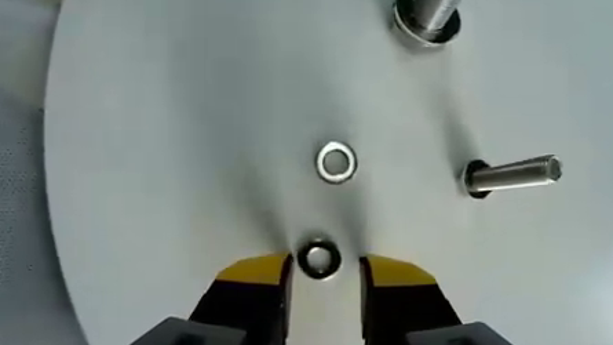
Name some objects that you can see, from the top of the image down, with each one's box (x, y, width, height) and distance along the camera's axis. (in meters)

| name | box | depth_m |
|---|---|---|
| silver metal ring | [315, 141, 42, 43] | 0.133 |
| large silver bolt | [463, 155, 99, 44] | 0.113 |
| silver metal ring | [296, 237, 46, 43] | 0.121 |

